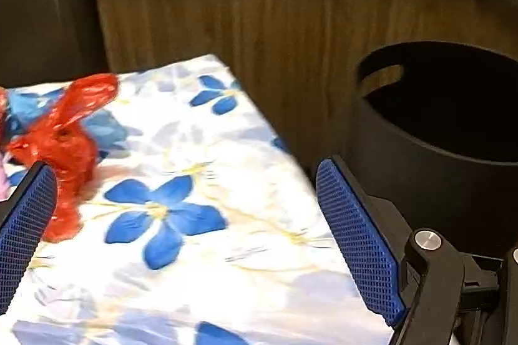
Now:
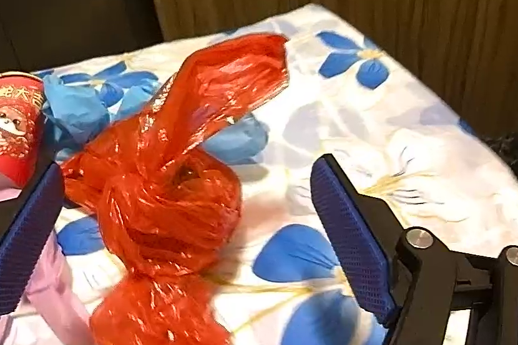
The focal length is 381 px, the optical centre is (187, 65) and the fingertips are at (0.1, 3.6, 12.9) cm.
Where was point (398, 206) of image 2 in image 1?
[200, 179]
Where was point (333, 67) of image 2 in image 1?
[200, 99]
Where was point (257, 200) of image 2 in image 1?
[116, 166]
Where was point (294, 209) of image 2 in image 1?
[137, 173]
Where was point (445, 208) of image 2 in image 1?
[229, 185]
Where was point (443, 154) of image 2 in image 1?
[246, 156]
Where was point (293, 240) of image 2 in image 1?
[129, 186]
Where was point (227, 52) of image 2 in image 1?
[90, 82]
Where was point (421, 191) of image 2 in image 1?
[217, 173]
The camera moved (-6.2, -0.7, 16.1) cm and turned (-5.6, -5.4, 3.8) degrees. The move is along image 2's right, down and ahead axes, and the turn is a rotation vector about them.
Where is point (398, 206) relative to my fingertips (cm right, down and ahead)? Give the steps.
Match in image 1: (200, 179)
Lens distortion: too large to triangulate
Depth by eye ≈ 16.6 cm
Right of the camera ≈ 11.0 cm
Down from the camera ≈ 7.4 cm
Offset = (right, down, depth) - fingertips = (11.0, 7.4, 16.6) - (0.1, 3.6, 12.9) = (10.9, 3.8, 3.7) cm
Between the fingers? no
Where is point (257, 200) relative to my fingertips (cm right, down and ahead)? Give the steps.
Match in image 1: (116, 166)
Lens distortion: small
Corrected for the turn = (116, 166) rotated by (5.6, 5.4, -3.8) degrees = (159, 129)
Parallax in x = 159 - 257 = -98 px
Pixels from centre = 159 - 187 = -28 px
Depth = (focal length × move right - pixels from centre × move ahead) / parallax = (381 × (-6.2) - (-28) × 16.1) / (-98) = (-2362.2 - (-450.8)) / (-98) = -1911.4 / (-98) = 19.5 cm
Right of the camera ≈ 3.8 cm
Down from the camera ≈ 7.4 cm
Offset = (right, down, depth) - fingertips = (3.8, 7.4, 19.5) - (0.1, 3.6, 12.9) = (3.7, 3.8, 6.6) cm
Between the fingers? no
